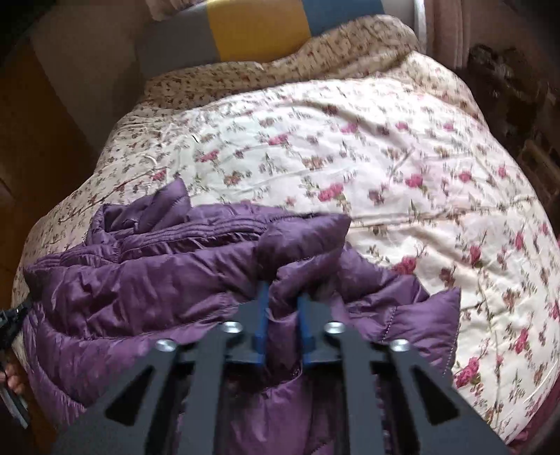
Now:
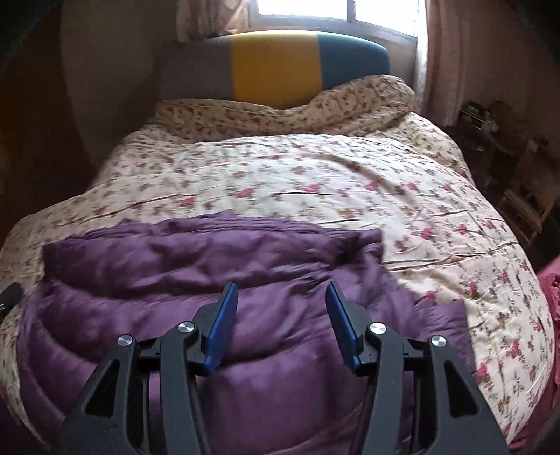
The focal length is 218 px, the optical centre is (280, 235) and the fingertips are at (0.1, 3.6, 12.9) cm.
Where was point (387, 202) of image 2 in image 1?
[367, 145]
